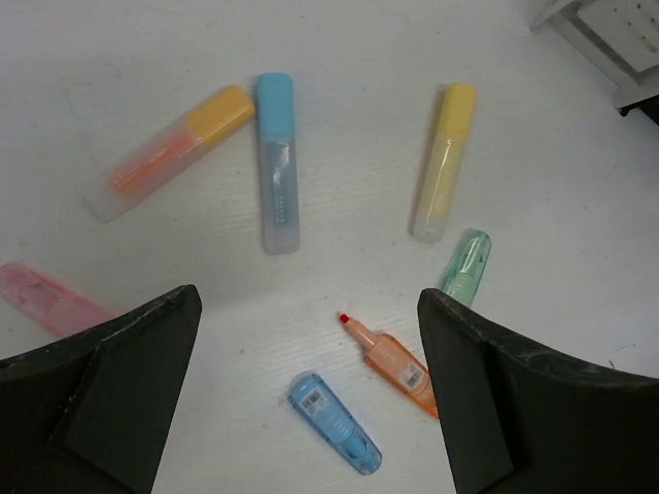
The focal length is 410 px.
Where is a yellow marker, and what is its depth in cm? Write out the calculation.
Pixel: (458, 105)
Edge pixels: (425, 241), (464, 83)
Apparent span = √((464 − 425)² + (241 − 83)²) = 163 px
Physical span ≈ 12.0 cm
Depth = focal length × physical span ÷ apparent span = 410 × 12.0 ÷ 163 = 30.2 cm
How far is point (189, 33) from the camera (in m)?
0.266
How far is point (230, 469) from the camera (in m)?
0.271
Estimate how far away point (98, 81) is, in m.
0.253
